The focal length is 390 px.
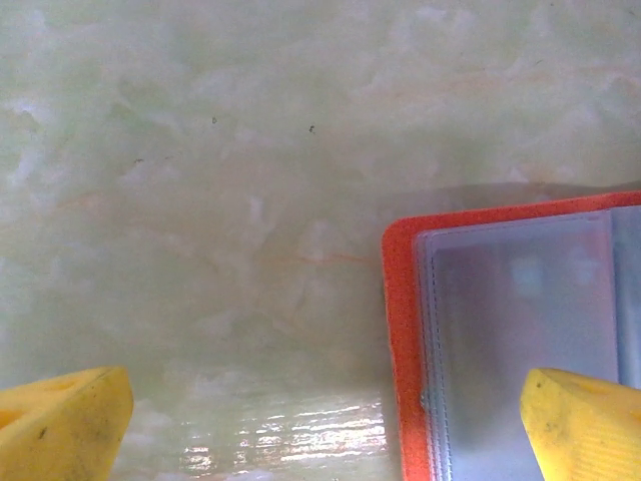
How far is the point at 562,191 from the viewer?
12.4cm

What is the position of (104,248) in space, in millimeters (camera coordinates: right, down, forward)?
(-63, 2, 114)

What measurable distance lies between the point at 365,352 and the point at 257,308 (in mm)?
35

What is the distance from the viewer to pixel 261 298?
4.63 inches

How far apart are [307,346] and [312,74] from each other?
0.08 metres

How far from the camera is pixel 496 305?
113mm

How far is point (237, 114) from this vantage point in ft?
0.38

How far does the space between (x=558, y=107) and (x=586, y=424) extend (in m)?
0.10

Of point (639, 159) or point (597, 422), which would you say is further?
point (639, 159)

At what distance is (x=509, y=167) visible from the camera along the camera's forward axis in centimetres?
12.2

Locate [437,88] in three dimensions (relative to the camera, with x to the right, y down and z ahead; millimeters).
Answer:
(35, -46, 119)

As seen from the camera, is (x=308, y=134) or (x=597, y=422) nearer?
(x=597, y=422)

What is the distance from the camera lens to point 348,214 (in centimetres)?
11.9

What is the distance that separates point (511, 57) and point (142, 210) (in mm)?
121

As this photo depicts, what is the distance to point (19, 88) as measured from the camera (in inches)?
4.33

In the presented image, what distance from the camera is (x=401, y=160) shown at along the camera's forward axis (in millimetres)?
119

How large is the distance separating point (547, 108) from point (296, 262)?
92 millimetres

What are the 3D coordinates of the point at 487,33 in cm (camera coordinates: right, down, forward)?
(5.1, -6.3, 12.0)

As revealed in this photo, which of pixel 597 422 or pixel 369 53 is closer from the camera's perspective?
pixel 597 422

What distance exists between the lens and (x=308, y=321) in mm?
119

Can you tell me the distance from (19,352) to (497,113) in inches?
6.27
